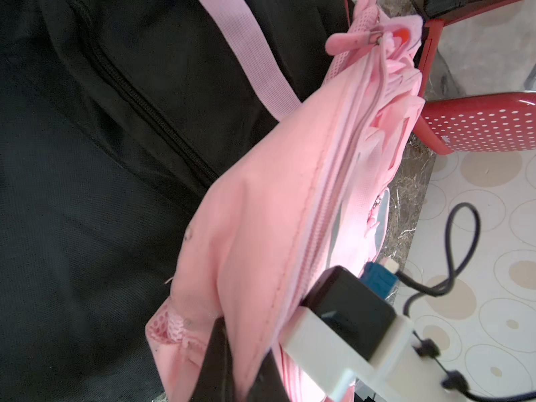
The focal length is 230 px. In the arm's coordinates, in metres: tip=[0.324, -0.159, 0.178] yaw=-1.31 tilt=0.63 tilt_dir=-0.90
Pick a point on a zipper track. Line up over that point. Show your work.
Zipper track: at (319, 215)
Going straight down, the gripper lands at: (163, 237)
Error right in the picture: about 0.021 m
Error up in the picture: about 0.047 m
Picture right, in the arm's axes = (cos(yaw), sin(yaw)) = (cos(-1.31), sin(-1.31)) = (0.258, -0.966)
Picture up, in the arm's axes = (-sin(yaw), cos(yaw)) = (0.966, 0.258)
Move = error right * picture right + error up * picture up = 0.021 * (0.258, -0.966) + 0.047 * (0.966, 0.258) = (0.051, -0.008) m
Goal = tip + move = (0.324, -0.159) + (0.051, -0.008) = (0.375, -0.167) m
Distance to move = sqrt(0.051^2 + (-0.008)^2) = 0.052 m
Lined up to begin with (within 0.02 m)? 0.052 >= 0.02, so no
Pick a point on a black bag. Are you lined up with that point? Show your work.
Black bag: at (22, 181)
Going straight down, the gripper lands at: (163, 237)
Error right in the picture: about -0.077 m
Error up in the picture: about 0.052 m
Picture right, in the arm's axes = (cos(yaw), sin(yaw)) = (cos(-1.31), sin(-1.31)) = (0.258, -0.966)
Picture up, in the arm's axes = (-sin(yaw), cos(yaw)) = (0.966, 0.258)
Move = error right * picture right + error up * picture up = -0.077 * (0.258, -0.966) + 0.052 * (0.966, 0.258) = (0.030, 0.088) m
Goal = tip + move = (0.324, -0.159) + (0.030, 0.088) = (0.354, -0.071) m
Distance to move = sqrt(0.030^2 + 0.088^2) = 0.093 m
Lined up (within 0.02 m)? 0.093 >= 0.02, so no
